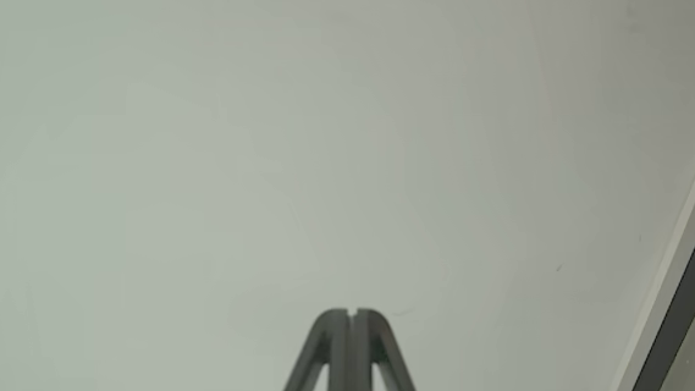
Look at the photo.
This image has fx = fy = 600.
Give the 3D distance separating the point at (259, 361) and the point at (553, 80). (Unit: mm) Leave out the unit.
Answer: 464
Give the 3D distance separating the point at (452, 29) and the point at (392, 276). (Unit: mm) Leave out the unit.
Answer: 270
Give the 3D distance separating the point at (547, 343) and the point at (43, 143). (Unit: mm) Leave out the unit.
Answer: 616
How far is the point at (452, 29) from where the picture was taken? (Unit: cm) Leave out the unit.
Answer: 59.1
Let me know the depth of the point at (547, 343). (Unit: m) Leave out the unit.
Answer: 0.723
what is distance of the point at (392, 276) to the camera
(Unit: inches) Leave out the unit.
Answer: 27.0
